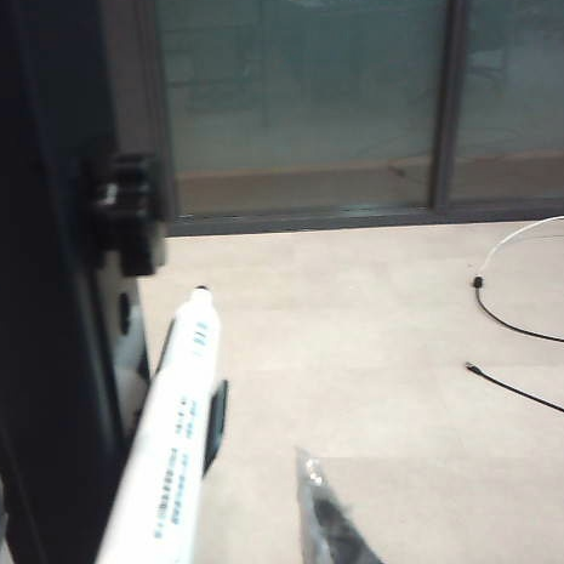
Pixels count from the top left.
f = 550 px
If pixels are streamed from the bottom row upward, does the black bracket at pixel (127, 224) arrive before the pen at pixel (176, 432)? no
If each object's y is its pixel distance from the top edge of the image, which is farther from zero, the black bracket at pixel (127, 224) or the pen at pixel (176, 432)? the pen
